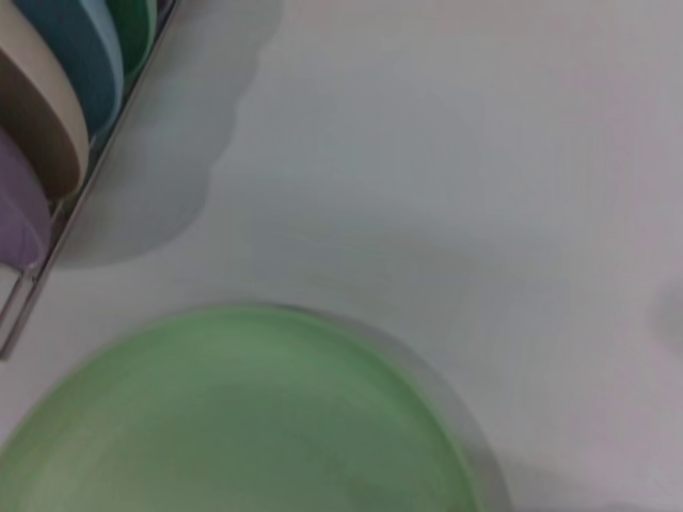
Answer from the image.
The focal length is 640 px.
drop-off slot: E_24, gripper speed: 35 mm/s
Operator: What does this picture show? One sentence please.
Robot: A round green dish sits on a pale surface, with a wire rack of differently coloured dishes at the upper left.
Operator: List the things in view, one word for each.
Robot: dishes, rack, surface
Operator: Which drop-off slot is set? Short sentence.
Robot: The drop-off slot is E_24.
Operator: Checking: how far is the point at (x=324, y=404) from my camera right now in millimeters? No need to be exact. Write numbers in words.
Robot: Two hundred sixty-seven millimetres.
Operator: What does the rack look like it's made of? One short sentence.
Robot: It looks like metal wire.
